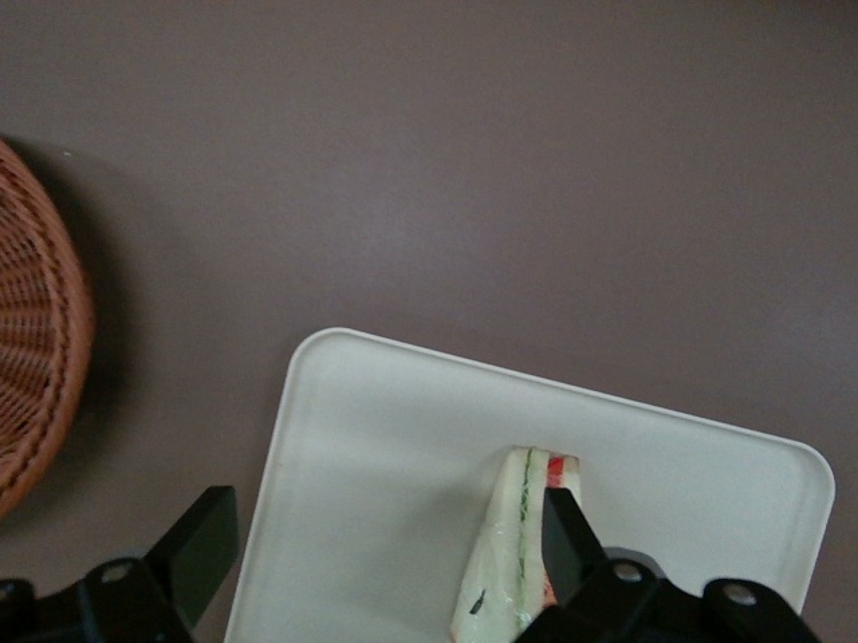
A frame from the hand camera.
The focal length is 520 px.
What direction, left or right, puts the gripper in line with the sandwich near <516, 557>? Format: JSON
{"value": "right"}
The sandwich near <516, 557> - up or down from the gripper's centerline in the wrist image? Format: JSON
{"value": "down"}
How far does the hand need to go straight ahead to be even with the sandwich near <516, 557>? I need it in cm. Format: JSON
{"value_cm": 13}
